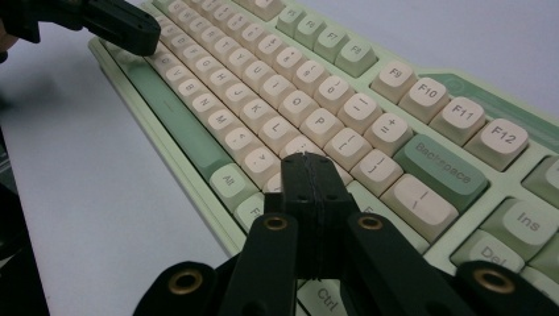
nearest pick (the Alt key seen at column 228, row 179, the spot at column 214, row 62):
Alt key seen at column 228, row 179
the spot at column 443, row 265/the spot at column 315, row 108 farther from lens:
spot at column 315, row 108
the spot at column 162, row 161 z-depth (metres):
0.192
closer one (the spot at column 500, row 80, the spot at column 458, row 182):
spot at column 458, row 182
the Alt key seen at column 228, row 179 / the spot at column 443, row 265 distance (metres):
0.101
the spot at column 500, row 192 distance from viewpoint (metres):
0.120
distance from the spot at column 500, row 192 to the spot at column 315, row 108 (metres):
0.092
